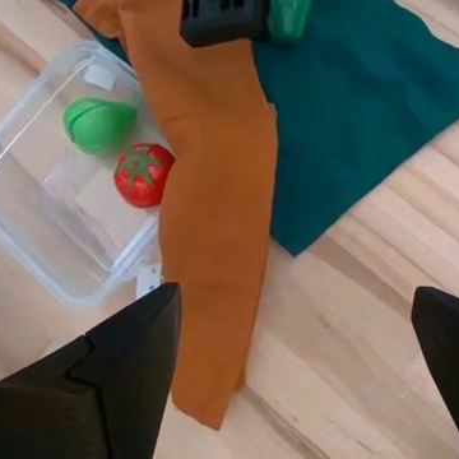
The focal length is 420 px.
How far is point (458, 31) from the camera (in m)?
0.369
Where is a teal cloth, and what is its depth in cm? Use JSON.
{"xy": [370, 87], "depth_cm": 36.5}
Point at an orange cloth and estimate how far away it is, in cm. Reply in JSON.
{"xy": [209, 106], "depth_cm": 30.3}
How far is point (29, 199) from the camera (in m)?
0.398
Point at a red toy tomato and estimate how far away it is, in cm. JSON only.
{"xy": [144, 165], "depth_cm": 33.1}
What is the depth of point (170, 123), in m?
0.302
